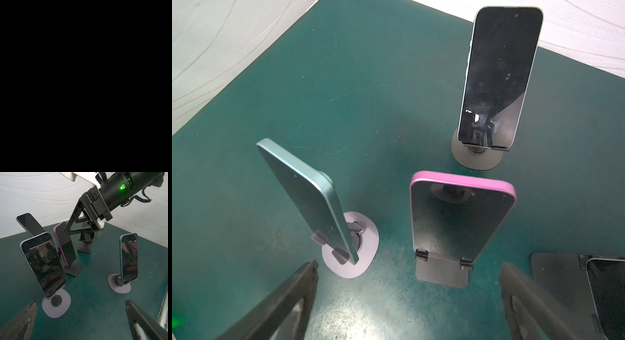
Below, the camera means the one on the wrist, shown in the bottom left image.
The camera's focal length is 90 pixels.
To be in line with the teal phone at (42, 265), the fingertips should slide 8.6 cm left.
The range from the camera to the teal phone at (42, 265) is 21.9 cm.
